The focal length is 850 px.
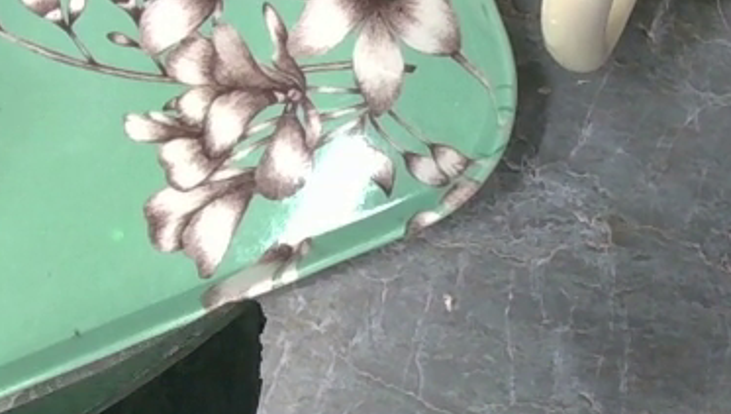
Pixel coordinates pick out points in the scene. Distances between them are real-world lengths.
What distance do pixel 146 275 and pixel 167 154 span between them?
42mm

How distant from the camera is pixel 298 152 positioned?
287 mm

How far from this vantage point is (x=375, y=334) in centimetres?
28.0

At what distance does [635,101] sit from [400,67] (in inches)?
3.01

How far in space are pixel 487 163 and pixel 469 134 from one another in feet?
0.068

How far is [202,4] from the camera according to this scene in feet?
0.984

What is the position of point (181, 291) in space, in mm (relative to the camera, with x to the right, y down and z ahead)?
(-59, 28, 297)

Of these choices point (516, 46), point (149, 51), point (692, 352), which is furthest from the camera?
point (149, 51)

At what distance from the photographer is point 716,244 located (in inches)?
9.79

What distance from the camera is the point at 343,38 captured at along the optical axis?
0.284 meters

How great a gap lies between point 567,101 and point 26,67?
0.617ft

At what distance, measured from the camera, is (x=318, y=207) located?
28.4 cm

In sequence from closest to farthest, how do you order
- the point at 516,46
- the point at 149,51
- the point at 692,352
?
1. the point at 692,352
2. the point at 516,46
3. the point at 149,51

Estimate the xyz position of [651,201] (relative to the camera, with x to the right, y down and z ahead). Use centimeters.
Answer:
(9.0, -0.2, 25.5)

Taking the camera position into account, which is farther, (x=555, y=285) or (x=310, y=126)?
(x=310, y=126)

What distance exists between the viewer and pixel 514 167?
0.269 metres

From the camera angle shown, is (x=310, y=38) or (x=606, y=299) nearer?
(x=606, y=299)

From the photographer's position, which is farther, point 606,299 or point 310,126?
point 310,126

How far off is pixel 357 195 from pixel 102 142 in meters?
0.092

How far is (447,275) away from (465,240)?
0.50 inches

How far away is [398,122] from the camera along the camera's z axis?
27.7cm

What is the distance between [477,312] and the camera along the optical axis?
0.270m

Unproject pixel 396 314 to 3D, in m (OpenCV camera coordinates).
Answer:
(0.011, 0.035, 0.278)
